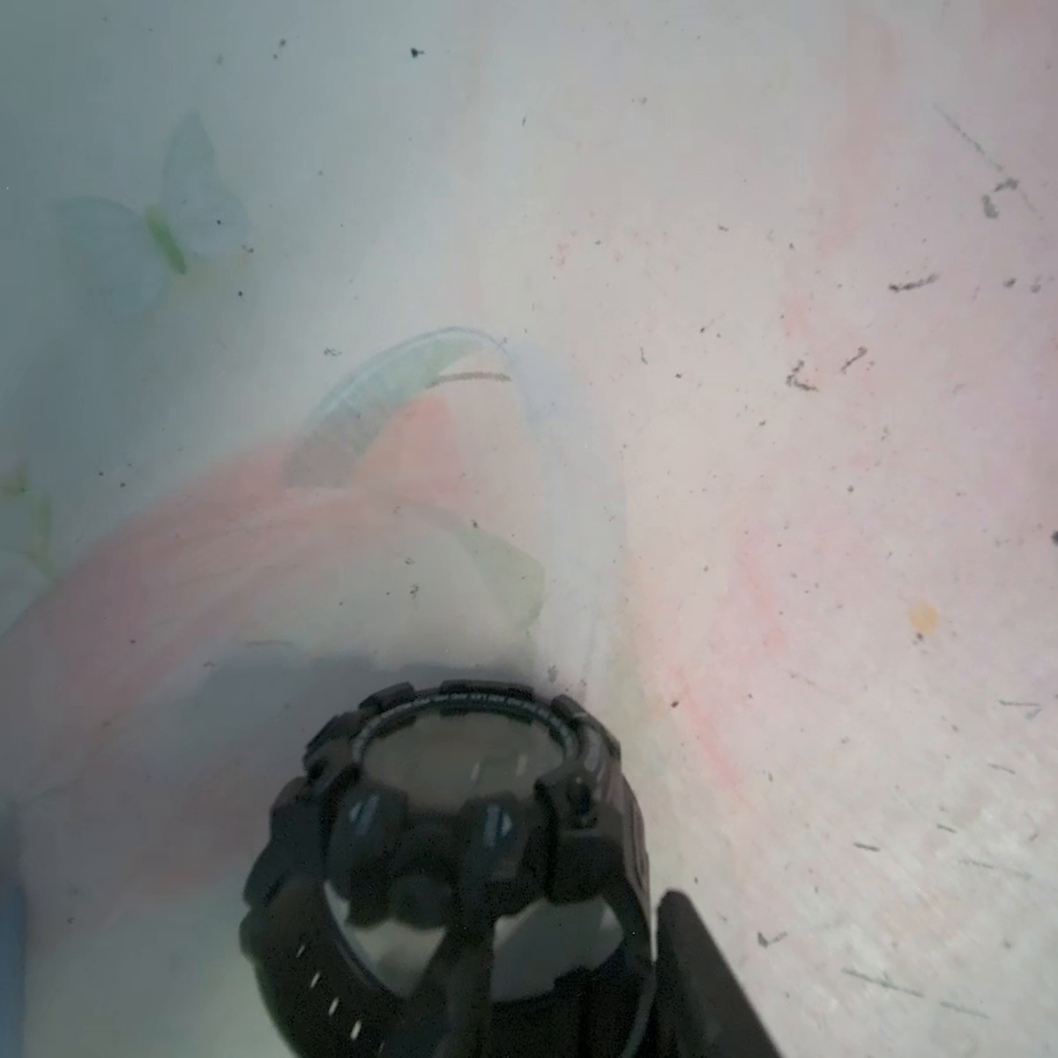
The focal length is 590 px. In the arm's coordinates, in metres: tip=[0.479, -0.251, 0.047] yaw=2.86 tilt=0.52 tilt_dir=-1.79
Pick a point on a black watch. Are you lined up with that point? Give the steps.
Black watch: at (452, 852)
Going straight down, the gripper lands at: (579, 827)
Error right in the picture ~ -0.017 m
Error up in the picture ~ 0.012 m, ignoring height (the point only appears below the landing spot because of the viewpoint)
Picture right, in the arm's axes = (cos(yaw), sin(yaw)) = (cos(2.86), sin(2.86)) = (-0.961, 0.278)
Picture up, in the arm's axes = (-sin(yaw), cos(yaw)) = (-0.278, -0.961)
Move = error right * picture right + error up * picture up = -0.017 * (-0.961, 0.278) + 0.012 * (-0.278, -0.961) = (0.013, -0.016) m
Target = tip + move = (0.479, -0.251) + (0.013, -0.016) = (0.492, -0.267) m
Length of the move = sqrt(0.013**2 + (-0.016)**2) = 0.021 m
Lined up (within 0.02 m)? 0.021 >= 0.02, so no
